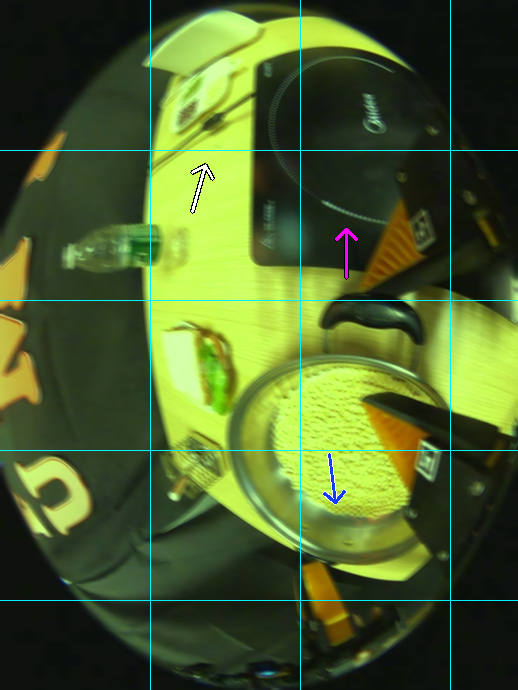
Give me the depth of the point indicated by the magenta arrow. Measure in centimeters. Roughly 12.4 cm
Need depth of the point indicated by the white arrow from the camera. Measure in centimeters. Roughly 22.7 cm
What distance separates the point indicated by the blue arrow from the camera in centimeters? Roughly 20.8 cm
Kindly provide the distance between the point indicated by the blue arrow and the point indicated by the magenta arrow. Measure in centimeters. Roughly 26.5 cm
